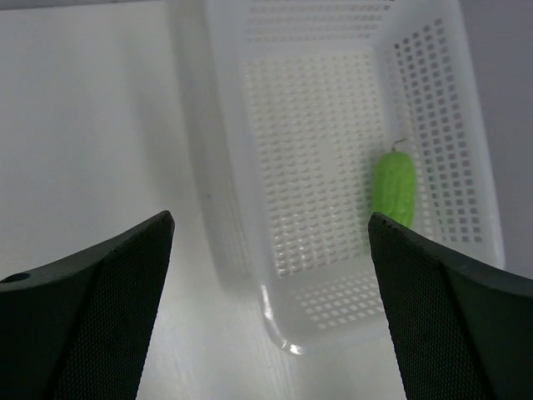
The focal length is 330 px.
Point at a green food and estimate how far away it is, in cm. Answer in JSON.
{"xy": [395, 179], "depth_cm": 36.7}
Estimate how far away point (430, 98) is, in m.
0.376
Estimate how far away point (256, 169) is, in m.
0.365
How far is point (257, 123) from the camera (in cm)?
36.7
